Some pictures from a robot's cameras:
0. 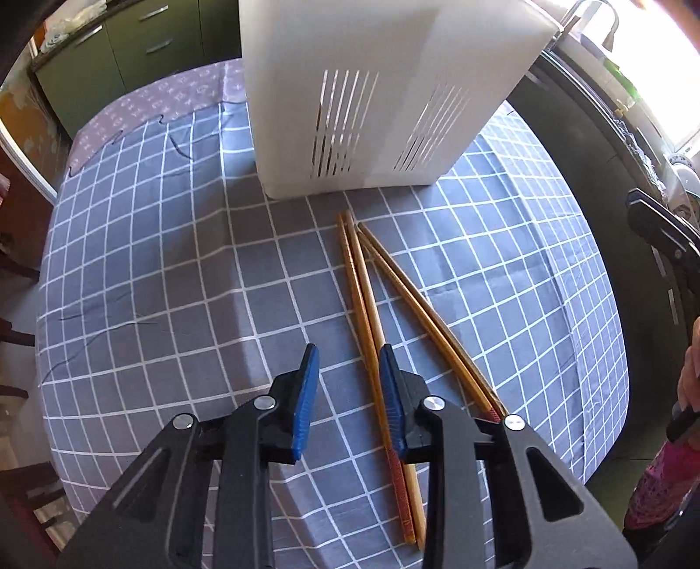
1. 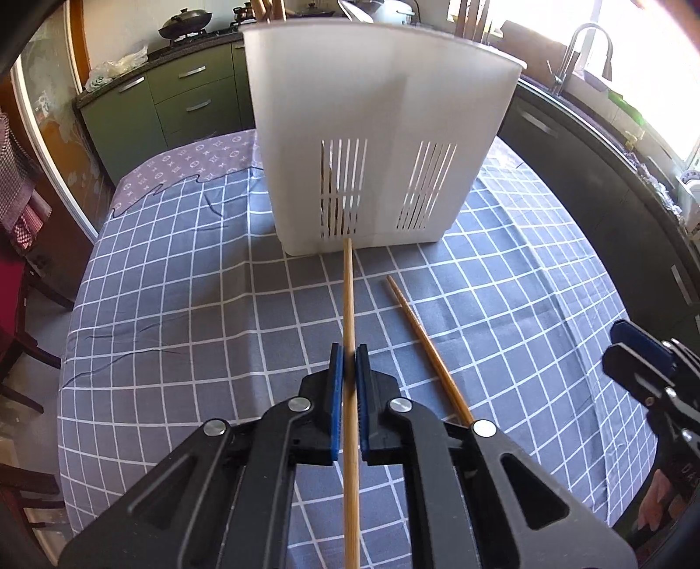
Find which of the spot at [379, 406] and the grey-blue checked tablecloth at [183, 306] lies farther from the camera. The grey-blue checked tablecloth at [183, 306].
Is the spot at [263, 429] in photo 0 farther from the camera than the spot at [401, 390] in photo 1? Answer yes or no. No.
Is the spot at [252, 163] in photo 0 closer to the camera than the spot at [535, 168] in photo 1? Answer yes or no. Yes.
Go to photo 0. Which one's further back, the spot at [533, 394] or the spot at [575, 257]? The spot at [575, 257].
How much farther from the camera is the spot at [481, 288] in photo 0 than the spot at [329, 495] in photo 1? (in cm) 5.9 centimeters.
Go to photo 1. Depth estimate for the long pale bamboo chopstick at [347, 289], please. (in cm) Roughly 14.7 centimeters.
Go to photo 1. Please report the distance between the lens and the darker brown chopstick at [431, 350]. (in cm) Roughly 16.6 centimeters.
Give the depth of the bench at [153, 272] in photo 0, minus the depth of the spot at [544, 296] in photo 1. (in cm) -5.6 centimeters.
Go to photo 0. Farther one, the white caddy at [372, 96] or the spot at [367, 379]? The spot at [367, 379].
